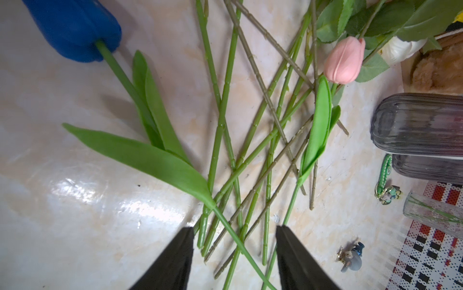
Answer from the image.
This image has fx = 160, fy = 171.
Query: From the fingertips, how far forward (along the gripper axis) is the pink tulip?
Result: 11.5 centimeters.
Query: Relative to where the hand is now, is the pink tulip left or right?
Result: Right.
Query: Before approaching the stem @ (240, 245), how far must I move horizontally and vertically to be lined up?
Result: Right by 0.6 centimeters, then down by 7.2 centimeters.
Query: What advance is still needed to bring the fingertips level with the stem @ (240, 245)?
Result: 4.1 centimeters.
